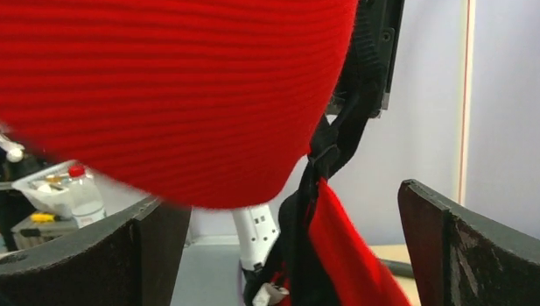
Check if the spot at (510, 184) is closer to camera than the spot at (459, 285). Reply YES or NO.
NO
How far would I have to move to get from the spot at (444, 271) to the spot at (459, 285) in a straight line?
9mm
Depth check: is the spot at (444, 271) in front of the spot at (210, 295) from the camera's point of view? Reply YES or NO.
YES
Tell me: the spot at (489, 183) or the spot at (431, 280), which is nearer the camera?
Looks like the spot at (431, 280).
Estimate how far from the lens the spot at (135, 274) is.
That's 101mm.
